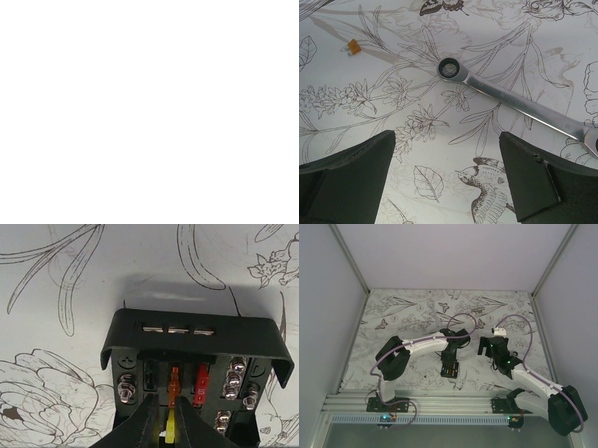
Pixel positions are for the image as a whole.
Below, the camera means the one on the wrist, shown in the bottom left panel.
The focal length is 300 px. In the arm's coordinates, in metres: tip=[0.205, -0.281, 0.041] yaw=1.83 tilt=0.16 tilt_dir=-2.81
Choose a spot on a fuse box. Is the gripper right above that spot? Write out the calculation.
Fuse box: pixel (192, 329)
Going straight down, the gripper lands at: (157, 385)
Offset right in the image ~ 0.018 m
Offset up in the image ~ 0.028 m
Image right, in the arm's axes = (cos(yaw), sin(yaw)) = (cos(1.83), sin(1.83)) = (-0.256, 0.967)
Image up, in the arm's axes = (-sin(yaw), cos(yaw)) = (-0.967, -0.256)
Move = offset right * image right + offset up * image up = 0.018 * (-0.256, 0.967) + 0.028 * (-0.967, -0.256) = (-0.032, 0.010) m
New position = tip + move = (0.205, -0.281) + (-0.032, 0.010) = (0.173, -0.271) m
Length of the move = sqrt((-0.032)**2 + 0.010**2) = 0.034 m
Lined up (within 0.02 m)? 0.034 >= 0.02, so no
